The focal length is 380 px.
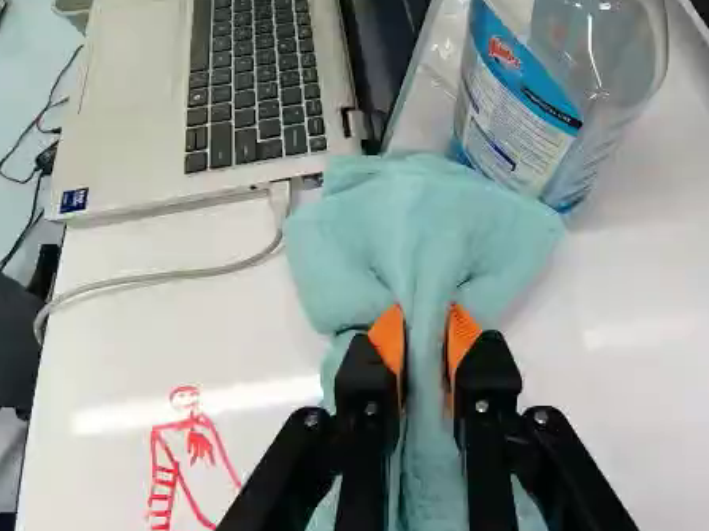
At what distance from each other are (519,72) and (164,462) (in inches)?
10.85

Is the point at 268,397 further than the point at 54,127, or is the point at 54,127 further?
the point at 54,127

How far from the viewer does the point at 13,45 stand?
5.703ft

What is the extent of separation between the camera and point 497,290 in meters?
0.192

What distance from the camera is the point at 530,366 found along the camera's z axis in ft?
0.702

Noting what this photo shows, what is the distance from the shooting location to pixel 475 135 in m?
0.225

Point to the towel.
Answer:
(416, 233)

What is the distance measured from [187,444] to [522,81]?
261 mm

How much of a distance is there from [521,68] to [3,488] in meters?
1.412

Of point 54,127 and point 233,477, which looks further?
point 54,127

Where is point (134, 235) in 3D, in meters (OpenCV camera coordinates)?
(-0.151, -0.021, 0.294)

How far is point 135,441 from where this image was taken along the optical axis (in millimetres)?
239

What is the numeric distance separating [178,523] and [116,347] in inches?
4.33

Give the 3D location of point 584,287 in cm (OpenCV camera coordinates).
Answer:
(14.8, 1.5, 22.5)

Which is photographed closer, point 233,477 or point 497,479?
point 497,479

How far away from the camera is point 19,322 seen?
0.544 meters

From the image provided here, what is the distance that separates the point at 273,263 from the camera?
268 mm

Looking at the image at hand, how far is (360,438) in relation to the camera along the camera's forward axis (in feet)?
0.388
